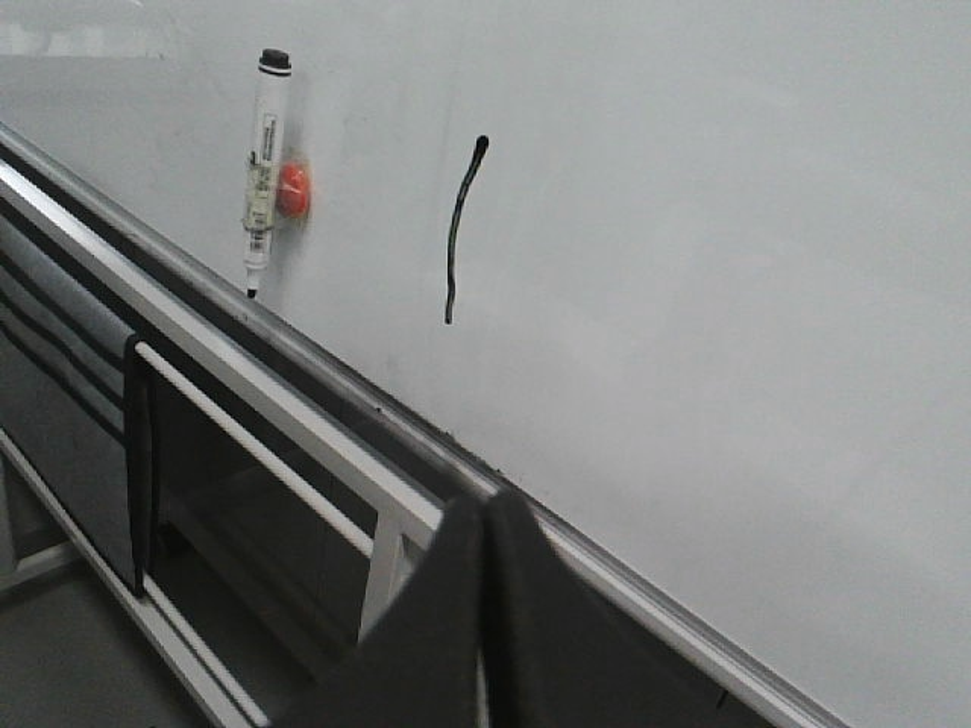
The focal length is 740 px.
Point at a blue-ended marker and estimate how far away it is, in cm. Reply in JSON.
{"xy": [275, 61], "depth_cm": 35.5}
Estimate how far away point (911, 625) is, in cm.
24.1
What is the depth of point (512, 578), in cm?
8.6
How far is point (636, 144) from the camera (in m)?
0.265
